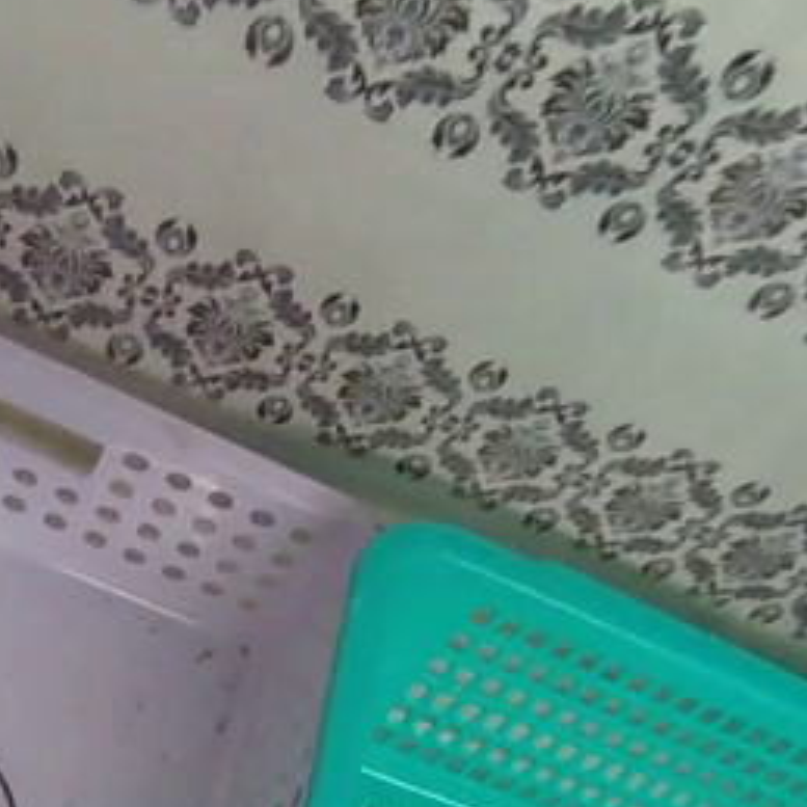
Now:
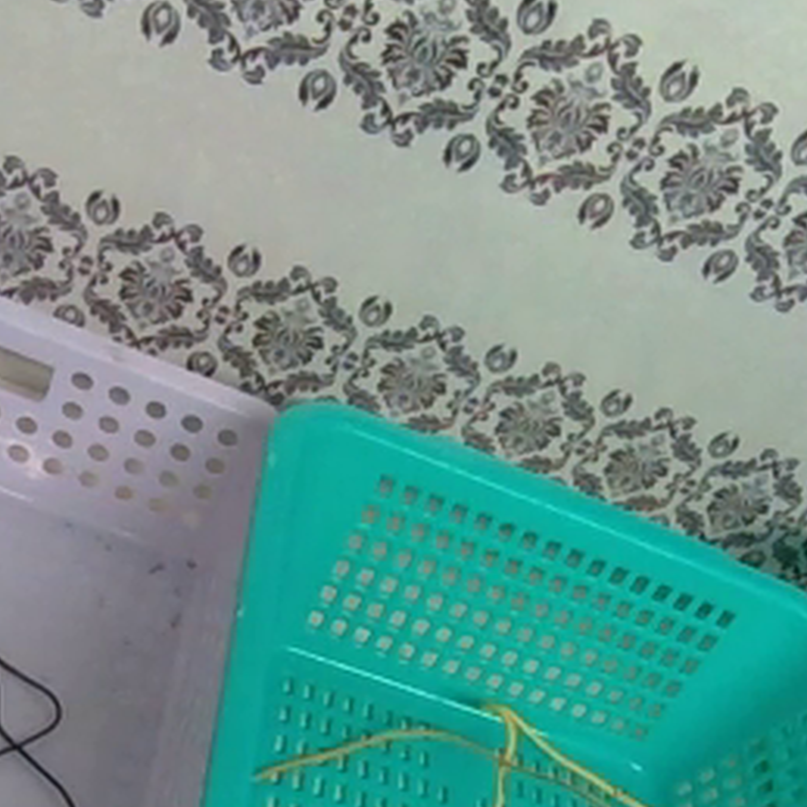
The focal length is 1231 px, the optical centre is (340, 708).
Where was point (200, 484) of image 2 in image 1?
[265, 575]
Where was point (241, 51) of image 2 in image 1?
[367, 83]
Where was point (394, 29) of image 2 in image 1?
[563, 77]
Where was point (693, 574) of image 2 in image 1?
out of view
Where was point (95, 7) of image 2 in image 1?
[188, 14]
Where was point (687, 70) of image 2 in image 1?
out of view
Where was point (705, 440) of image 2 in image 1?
out of view
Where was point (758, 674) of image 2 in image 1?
out of view
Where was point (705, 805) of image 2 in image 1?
out of view
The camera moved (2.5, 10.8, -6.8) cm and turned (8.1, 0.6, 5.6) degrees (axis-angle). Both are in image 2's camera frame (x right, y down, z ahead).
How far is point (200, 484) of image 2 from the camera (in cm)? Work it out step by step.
Same point in image 1: (265, 575)
Lens distortion: small
Corrected for the turn = (265, 575) rotated by (-8.1, -0.6, -5.6) degrees = (248, 758)
Disparity in y = 758 - 484 = 274 px
Pixels from centre = 758 - 708 = 50 px
Depth = (focal length · move down - pixels from centre · move ahead) / disparity = (1231 · 10.8 - 50 · (-6.8)) / 274 = (13294.8 - (-340)) / 274 = 13634.8 / 274 = 49.8 cm
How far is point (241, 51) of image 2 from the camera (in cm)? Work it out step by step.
Same point in image 1: (367, 83)
Lens distortion: small
Corrected for the turn = (367, 83) rotated by (-8.1, -0.6, -5.6) degrees = (304, 289)
Disparity in y = 289 - 51 = 238 px
Pixels from centre = 289 - 708 = -419 px
Depth = (focal length · move down - pixels from centre · move ahead) / disparity = (1231 · 10.8 - (-419) · (-6.8)) / 238 = (13294.8 - 2849.2) / 238 = 10445.6 / 238 = 43.9 cm
